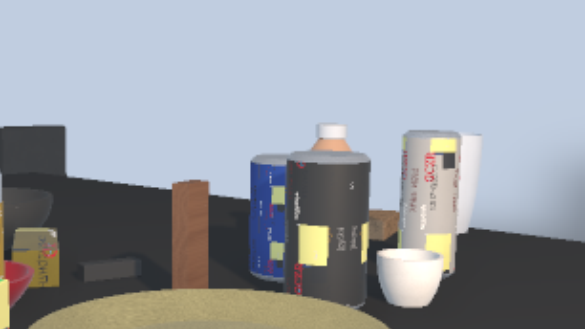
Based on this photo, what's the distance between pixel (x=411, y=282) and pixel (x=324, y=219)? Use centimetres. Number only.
9.1
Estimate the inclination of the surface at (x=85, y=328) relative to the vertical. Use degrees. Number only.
67
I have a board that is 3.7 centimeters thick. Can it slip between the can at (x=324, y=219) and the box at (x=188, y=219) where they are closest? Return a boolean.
true
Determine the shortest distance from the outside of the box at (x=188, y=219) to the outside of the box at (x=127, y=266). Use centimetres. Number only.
9.3
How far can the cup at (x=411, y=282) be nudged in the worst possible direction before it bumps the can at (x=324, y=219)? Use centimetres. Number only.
1.1
